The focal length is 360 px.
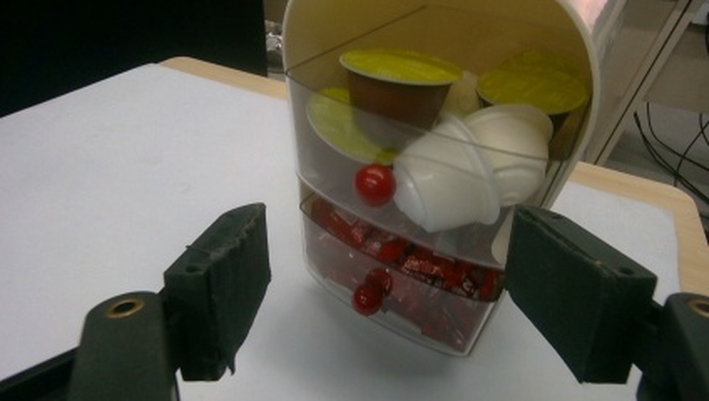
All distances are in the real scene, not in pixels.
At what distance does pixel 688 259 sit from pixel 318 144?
367 millimetres

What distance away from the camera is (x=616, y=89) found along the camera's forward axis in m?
1.350

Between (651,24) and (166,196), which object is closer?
(166,196)

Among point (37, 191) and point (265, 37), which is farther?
point (265, 37)

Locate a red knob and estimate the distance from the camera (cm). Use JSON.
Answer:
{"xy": [375, 184], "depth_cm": 14.1}

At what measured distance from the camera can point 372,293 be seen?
0.649 feet

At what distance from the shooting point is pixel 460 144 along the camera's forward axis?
14.2 centimetres

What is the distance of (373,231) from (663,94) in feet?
5.244

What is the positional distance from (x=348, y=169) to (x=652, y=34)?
154.7 cm

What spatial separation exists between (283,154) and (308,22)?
24.6 cm

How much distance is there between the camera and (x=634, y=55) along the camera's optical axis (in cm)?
126.2

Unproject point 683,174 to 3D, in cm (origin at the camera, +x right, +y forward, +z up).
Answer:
(140.6, 153.3, 11.5)

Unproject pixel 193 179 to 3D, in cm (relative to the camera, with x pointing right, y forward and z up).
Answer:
(-16.0, 36.2, 2.2)

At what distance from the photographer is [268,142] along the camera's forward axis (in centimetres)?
41.5

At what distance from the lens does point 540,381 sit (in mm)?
225

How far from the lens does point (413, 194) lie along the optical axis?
0.151 m

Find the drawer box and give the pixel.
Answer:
(535, 50)

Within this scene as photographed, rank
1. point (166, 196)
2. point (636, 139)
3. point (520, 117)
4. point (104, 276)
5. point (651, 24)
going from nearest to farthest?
point (520, 117) → point (104, 276) → point (166, 196) → point (651, 24) → point (636, 139)

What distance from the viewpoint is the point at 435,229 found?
0.502ft
